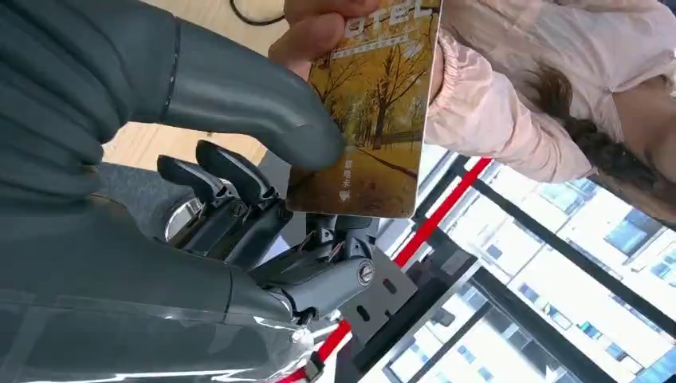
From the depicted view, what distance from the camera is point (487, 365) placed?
2927 millimetres

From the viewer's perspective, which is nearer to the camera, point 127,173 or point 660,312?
point 127,173

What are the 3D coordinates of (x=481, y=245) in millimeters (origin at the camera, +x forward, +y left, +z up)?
(3117, -1296, -467)

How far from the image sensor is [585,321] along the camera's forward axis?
257.1 centimetres

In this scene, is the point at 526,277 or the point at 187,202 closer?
the point at 187,202

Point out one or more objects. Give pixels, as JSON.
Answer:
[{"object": "card", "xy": [375, 104]}]

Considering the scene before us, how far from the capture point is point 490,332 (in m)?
2.955

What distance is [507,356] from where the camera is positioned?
2855 millimetres

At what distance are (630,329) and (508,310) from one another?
78.1 centimetres

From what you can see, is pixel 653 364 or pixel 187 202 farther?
pixel 653 364

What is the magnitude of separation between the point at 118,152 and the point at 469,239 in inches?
125.65

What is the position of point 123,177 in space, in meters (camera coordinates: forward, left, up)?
(1.270, 0.797, 0.060)

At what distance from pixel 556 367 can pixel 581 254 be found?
2.957 feet

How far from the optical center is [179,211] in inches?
60.30

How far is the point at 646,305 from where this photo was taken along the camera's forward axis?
2.356 m

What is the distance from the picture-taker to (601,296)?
2.535 metres

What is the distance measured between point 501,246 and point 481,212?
1.152 ft

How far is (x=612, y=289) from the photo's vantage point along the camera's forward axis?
2.468m
